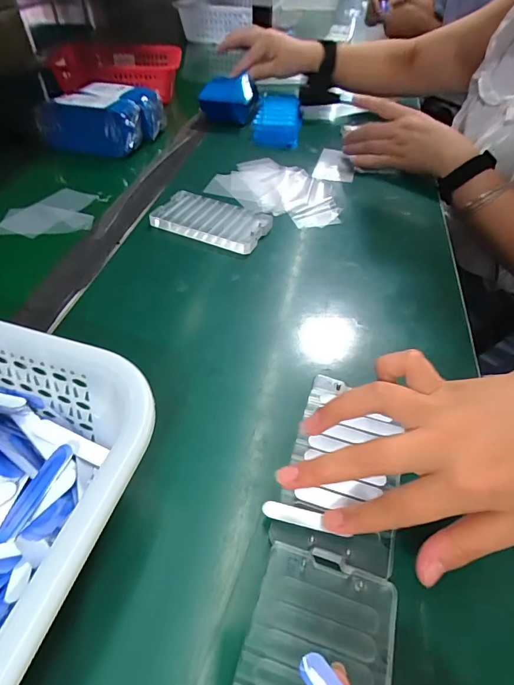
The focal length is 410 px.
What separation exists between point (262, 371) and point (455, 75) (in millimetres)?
808

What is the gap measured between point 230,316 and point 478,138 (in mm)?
490

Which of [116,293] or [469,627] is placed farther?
[116,293]

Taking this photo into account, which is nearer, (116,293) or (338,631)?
(338,631)

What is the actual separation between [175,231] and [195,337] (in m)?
0.165

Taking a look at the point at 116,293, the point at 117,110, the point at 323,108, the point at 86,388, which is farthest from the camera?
the point at 323,108

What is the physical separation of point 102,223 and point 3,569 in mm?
351

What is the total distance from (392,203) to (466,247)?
6.00 inches

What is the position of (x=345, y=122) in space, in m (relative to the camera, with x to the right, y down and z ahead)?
(0.141, -0.352, 0.652)

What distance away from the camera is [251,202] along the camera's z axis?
0.497 m

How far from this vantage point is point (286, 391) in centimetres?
31.3

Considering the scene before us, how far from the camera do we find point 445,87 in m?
0.822

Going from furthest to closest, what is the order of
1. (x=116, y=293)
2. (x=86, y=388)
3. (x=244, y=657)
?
(x=116, y=293) → (x=86, y=388) → (x=244, y=657)

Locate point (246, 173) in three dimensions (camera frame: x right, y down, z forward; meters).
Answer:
(-0.015, -0.226, 0.546)

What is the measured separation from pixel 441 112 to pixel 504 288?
0.715m

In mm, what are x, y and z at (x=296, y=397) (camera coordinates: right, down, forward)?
(30, 42, 310)

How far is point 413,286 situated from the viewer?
40.5cm

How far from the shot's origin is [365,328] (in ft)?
1.196

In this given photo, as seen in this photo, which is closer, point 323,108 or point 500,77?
point 500,77

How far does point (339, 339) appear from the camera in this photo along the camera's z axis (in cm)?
35.4

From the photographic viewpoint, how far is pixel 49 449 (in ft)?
0.744

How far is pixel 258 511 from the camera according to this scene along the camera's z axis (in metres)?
0.246

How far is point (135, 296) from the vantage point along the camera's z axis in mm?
364
